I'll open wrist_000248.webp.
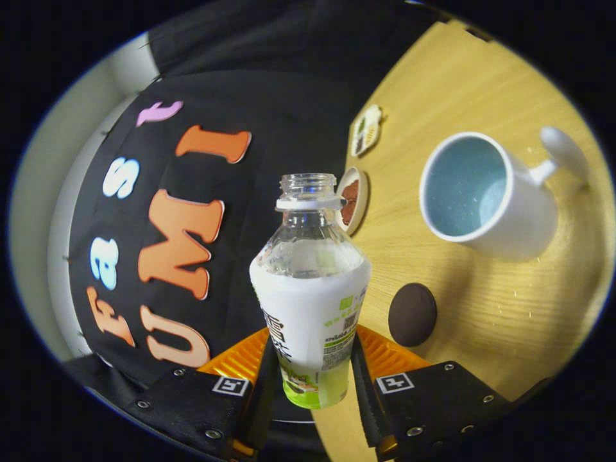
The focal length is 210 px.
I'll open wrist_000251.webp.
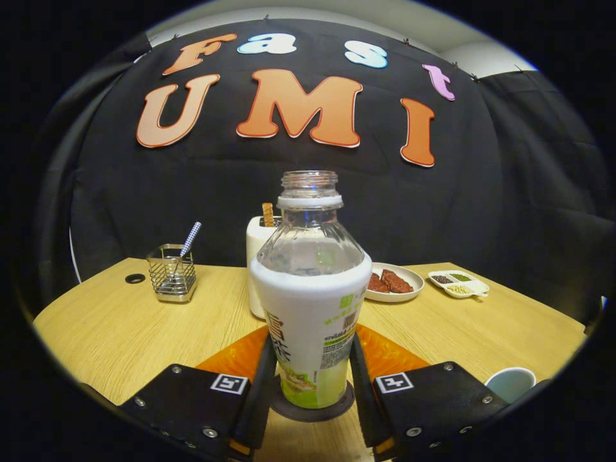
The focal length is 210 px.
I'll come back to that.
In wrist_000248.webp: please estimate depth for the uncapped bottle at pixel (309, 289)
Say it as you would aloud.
Three inches
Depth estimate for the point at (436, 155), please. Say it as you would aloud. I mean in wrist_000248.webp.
Five inches
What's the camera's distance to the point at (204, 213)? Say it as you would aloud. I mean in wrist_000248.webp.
Twenty-two inches
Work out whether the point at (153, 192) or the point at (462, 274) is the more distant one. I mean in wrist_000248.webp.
The point at (153, 192)
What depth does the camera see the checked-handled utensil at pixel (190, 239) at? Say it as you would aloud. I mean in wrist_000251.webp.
Thirteen inches
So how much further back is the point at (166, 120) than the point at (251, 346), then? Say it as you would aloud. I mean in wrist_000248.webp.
Twenty inches
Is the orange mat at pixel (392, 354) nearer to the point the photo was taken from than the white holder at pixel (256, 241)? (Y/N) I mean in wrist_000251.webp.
Y
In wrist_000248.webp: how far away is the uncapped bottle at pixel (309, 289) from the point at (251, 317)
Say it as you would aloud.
Twenty-two inches
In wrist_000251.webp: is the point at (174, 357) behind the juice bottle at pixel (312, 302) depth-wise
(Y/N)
Y
